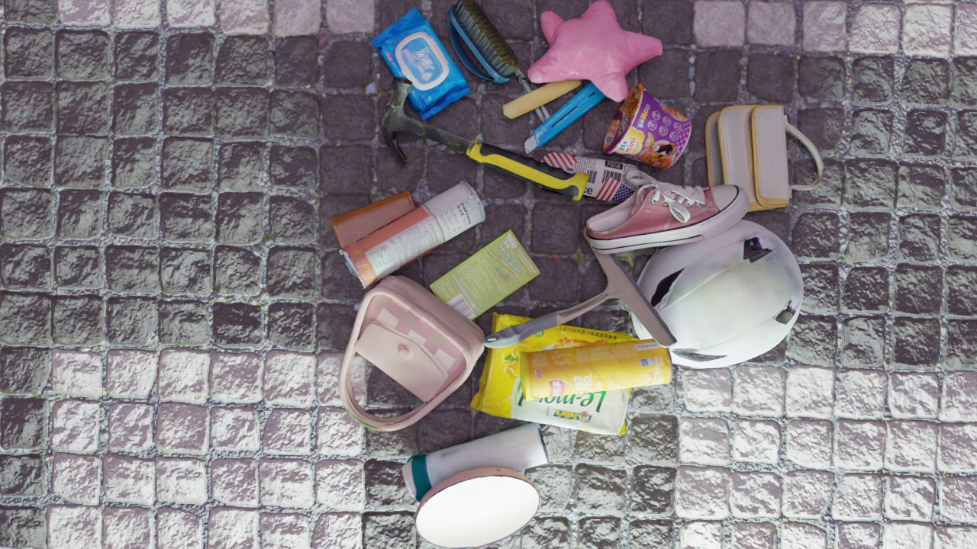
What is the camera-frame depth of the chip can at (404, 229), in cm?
104.7
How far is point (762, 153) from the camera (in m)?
1.055
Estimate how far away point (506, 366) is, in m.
1.048
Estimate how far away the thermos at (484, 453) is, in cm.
108.5
